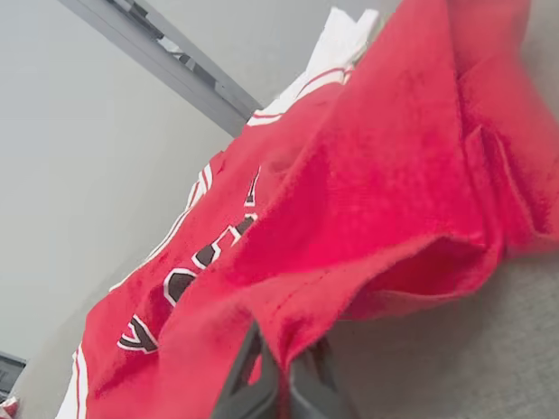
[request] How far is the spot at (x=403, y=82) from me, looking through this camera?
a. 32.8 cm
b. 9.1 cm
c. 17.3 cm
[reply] c.
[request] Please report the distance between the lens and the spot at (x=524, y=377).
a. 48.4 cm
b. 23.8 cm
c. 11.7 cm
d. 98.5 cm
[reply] c.
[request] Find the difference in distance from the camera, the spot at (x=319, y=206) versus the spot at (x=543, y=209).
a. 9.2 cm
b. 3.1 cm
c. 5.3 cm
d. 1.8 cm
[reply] c.
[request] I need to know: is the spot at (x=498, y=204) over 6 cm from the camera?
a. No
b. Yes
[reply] b.
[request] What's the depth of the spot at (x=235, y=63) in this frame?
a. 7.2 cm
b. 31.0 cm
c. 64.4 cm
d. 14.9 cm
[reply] c.
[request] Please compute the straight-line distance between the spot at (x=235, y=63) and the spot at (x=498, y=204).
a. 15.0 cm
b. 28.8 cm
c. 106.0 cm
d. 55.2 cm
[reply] d.
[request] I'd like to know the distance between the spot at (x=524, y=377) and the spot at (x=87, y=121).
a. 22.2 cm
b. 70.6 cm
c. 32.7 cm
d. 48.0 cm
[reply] b.
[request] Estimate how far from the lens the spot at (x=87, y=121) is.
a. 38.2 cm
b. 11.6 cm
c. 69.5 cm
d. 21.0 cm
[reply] c.
